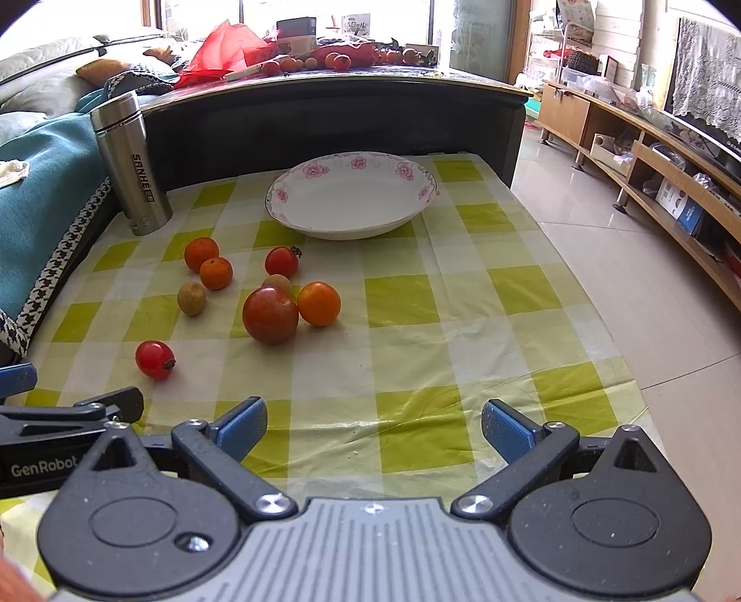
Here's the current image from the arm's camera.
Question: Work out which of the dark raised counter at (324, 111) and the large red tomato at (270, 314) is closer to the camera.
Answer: the large red tomato

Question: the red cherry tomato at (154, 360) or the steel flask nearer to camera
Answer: the red cherry tomato

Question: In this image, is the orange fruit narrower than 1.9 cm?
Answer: no

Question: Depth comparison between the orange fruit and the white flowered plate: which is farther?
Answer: the white flowered plate

